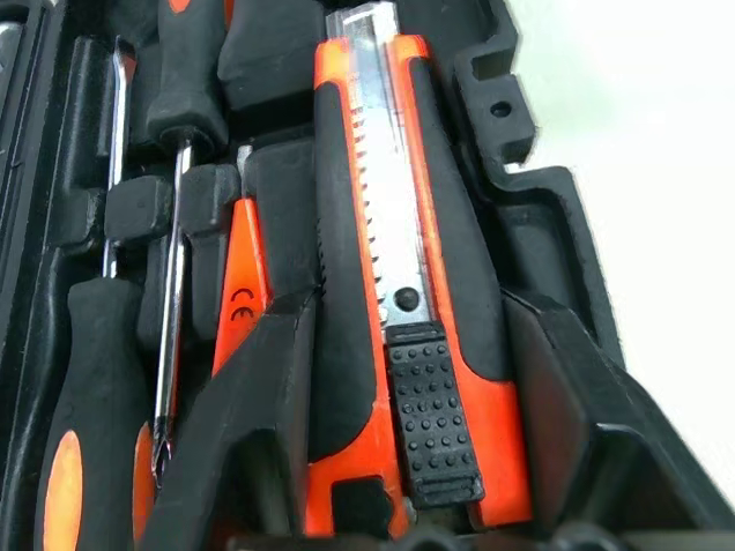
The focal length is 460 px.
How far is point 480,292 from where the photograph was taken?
9.8 cm

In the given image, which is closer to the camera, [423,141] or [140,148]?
[423,141]

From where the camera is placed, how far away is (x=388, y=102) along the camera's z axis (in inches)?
4.73

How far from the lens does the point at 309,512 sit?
0.264ft

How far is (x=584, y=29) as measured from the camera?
0.146 meters

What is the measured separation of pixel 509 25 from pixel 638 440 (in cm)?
10.2

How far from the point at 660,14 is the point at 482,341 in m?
0.127

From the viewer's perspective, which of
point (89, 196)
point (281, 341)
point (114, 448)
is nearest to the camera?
point (281, 341)

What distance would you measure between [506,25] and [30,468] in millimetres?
161

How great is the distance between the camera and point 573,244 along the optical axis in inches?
3.61

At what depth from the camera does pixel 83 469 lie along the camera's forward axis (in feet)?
0.339

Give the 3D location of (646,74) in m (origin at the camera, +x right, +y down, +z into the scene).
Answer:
(0.084, -0.060, 0.136)

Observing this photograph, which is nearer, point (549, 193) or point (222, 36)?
point (549, 193)

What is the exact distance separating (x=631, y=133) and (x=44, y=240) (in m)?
0.172

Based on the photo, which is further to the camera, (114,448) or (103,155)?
(103,155)

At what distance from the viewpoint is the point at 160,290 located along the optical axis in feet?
0.398

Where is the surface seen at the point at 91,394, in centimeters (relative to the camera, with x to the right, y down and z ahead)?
(-6.8, 2.9, 11.1)

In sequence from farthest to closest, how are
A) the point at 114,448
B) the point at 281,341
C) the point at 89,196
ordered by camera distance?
the point at 89,196
the point at 114,448
the point at 281,341

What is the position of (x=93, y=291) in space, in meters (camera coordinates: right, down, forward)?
(-0.073, 0.004, 0.121)

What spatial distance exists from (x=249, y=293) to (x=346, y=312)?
1.15 inches

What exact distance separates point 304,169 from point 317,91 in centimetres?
2.5

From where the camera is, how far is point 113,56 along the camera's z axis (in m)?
0.155

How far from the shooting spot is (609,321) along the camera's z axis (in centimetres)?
8.3
